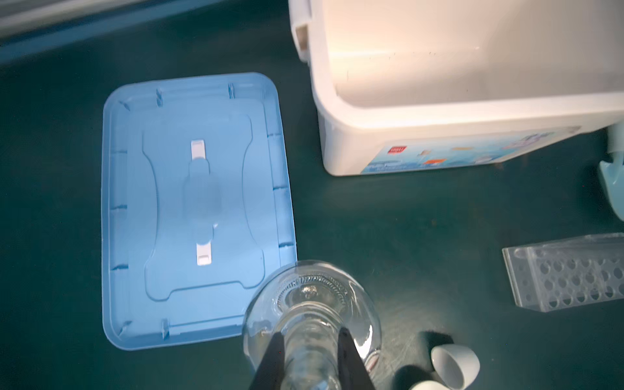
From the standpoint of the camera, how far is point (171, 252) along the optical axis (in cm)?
28.1

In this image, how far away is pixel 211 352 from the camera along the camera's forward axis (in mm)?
275

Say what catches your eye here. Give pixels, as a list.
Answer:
- glass flask (310,293)

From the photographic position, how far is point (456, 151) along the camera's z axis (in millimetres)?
239

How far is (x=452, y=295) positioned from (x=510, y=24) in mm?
349

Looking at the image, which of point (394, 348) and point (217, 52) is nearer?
point (394, 348)

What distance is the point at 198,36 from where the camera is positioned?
335 mm

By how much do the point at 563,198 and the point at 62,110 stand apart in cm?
73.0

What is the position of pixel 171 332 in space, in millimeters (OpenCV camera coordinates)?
(-166, 135, 268)

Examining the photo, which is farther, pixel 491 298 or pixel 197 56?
pixel 197 56

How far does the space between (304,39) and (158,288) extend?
300 millimetres

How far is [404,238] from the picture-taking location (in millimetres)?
301

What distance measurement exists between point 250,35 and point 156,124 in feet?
0.617

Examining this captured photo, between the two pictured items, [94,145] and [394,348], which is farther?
[94,145]

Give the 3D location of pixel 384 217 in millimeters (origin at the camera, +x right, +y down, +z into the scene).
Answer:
(108, 5, 304)

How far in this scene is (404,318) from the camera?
0.288 metres

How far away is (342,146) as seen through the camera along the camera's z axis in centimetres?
21.3

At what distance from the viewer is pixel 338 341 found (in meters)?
0.087
